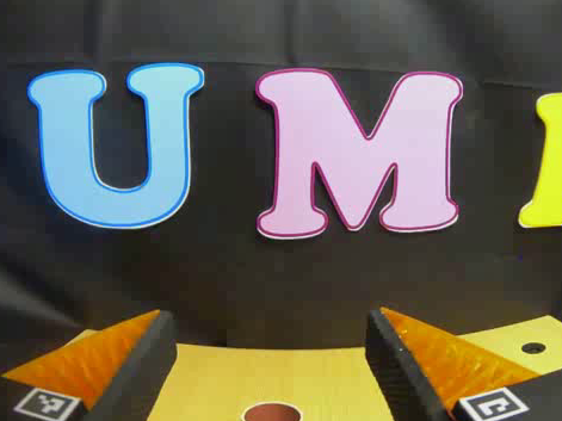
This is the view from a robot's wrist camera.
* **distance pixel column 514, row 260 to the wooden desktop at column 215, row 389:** 631 millimeters.
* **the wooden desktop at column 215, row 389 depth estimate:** 603 millimeters.
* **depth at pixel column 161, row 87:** 572 millimeters.
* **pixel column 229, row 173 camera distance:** 624 millimeters.
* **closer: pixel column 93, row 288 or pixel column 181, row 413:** Pixel column 181, row 413.
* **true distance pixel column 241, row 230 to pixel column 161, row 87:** 305 millimeters.
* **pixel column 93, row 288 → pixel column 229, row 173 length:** 391 millimeters.
